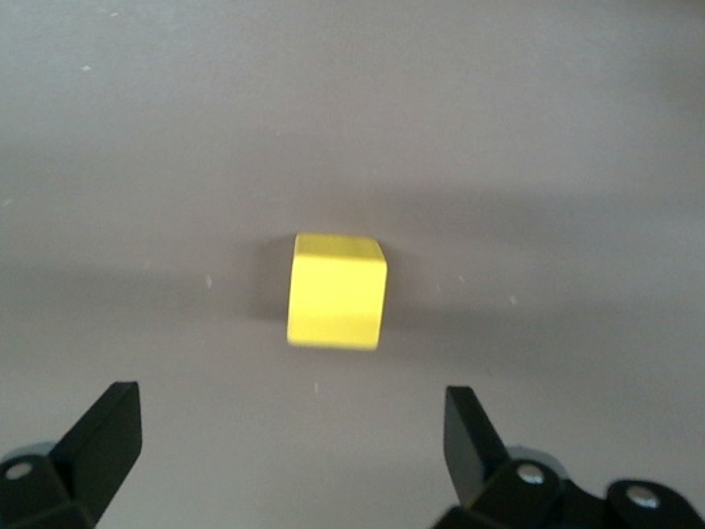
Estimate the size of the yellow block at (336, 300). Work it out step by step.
Real size ~ 6.4 cm
Edges: (332, 346), (342, 236)
Apparent size = sqrt((342 - 332)**2 + (346 - 236)**2) = 110 px
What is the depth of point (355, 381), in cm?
33.9
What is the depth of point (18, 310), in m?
0.324
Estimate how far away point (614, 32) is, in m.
0.292
